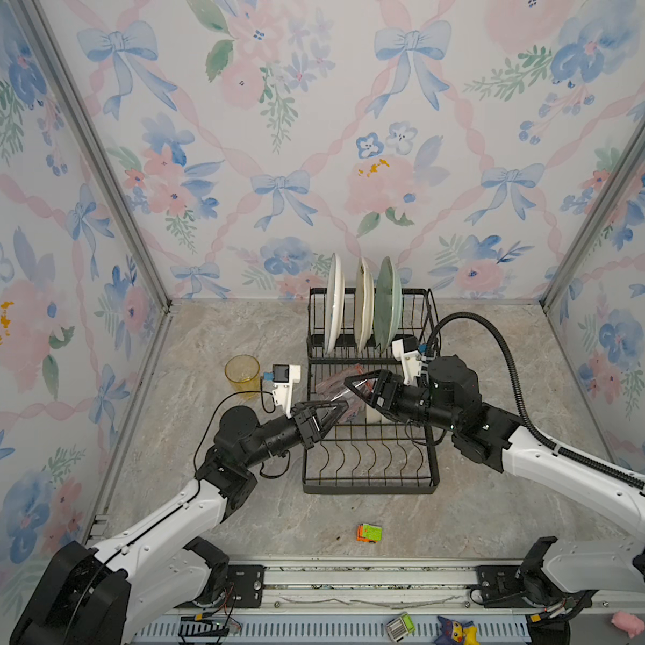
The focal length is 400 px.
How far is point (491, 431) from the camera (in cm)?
57.8
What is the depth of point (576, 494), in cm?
49.6
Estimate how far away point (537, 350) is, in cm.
112.1
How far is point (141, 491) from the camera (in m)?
0.869
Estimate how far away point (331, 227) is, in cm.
107.1
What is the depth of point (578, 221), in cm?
105.6
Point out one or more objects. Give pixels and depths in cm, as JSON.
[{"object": "small colourful toy cube", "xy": [365, 532], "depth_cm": 79.3}, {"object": "purple yellow toy", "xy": [468, 630], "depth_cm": 69.2}, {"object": "pink toy pig", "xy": [633, 625], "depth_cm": 69.8}]
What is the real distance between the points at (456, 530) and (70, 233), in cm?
100.5
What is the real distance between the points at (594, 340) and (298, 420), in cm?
86.7
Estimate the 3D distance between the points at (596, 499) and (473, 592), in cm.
39.8
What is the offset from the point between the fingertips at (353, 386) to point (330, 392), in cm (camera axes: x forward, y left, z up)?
0.0, 4.3, -1.1
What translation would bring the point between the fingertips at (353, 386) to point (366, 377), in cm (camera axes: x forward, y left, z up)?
-5.7, -1.9, 2.2
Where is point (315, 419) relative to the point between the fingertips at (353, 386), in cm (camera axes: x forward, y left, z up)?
-6.1, 6.7, -5.0
